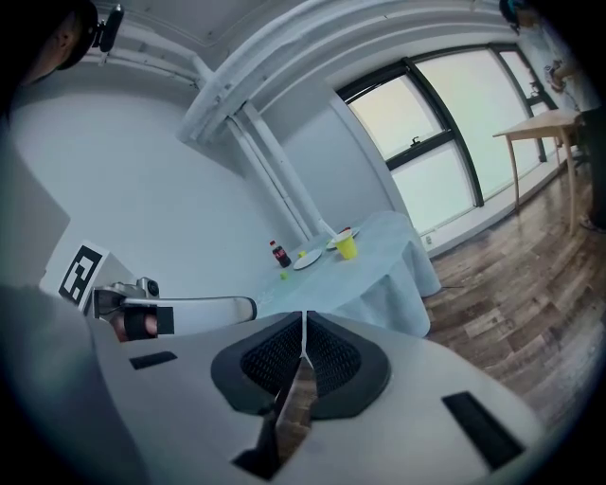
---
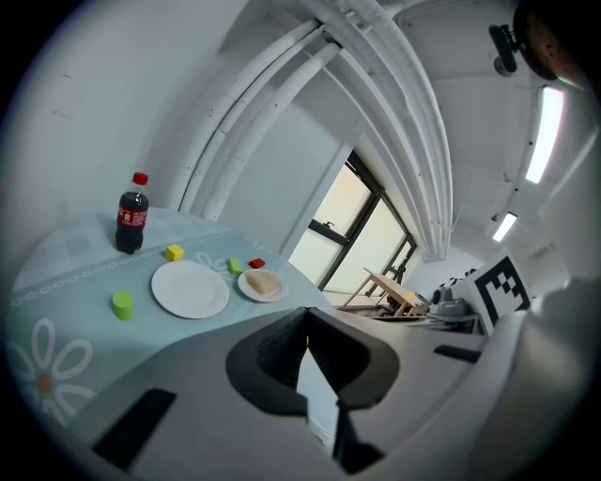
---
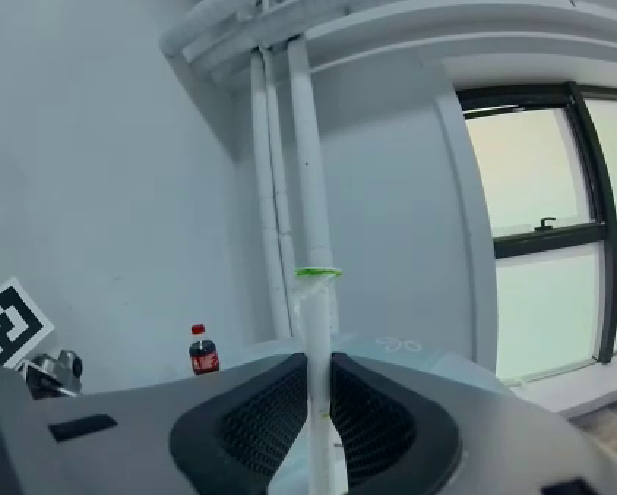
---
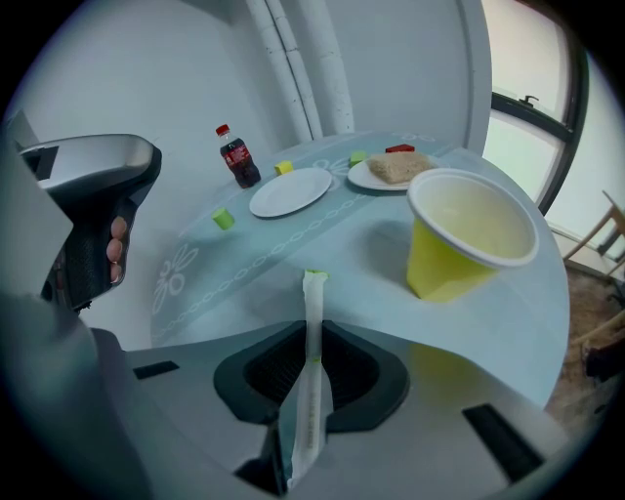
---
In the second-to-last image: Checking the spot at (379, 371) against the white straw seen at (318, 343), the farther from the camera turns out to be the white straw seen at (318, 343).
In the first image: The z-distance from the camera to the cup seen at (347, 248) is 43.5 centimetres.
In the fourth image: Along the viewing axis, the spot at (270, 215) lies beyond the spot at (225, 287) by 5.0 centimetres.
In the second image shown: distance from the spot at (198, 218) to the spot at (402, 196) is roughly 205.5 centimetres
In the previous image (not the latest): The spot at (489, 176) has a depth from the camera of 93.9 centimetres.
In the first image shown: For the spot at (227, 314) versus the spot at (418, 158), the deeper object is the spot at (418, 158).
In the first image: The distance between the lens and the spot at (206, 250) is 75.6 centimetres.
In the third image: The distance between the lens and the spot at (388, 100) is 82.7 centimetres.
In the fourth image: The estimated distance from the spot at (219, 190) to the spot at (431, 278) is 56.4 centimetres.
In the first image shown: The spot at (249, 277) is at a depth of 93.2 centimetres.
